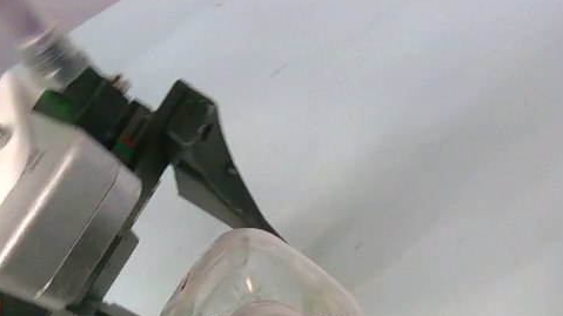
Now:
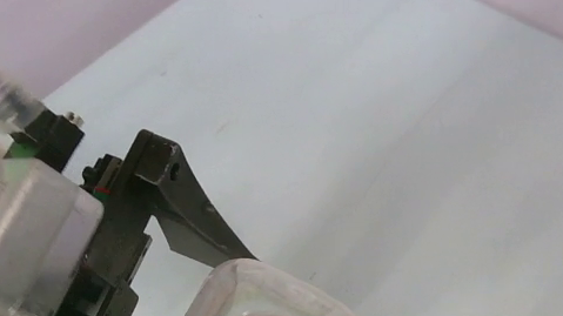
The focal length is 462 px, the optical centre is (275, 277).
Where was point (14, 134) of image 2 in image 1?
moved
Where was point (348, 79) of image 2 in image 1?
[422, 29]
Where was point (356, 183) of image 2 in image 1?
[419, 147]
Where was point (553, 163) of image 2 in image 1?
out of view
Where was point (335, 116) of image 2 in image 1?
[403, 70]
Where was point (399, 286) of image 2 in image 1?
[455, 265]
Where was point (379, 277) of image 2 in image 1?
[433, 254]
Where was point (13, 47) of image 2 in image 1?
out of view
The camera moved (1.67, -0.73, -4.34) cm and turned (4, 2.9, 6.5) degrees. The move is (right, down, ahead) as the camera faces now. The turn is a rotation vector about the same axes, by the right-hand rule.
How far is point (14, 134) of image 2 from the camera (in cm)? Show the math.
Same point in image 1: it moved, so can't triangulate
Depth by eye: about 12.9 cm
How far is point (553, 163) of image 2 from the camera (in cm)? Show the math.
Same point in image 1: out of view, so can't triangulate
Depth by eye: about 51.9 cm
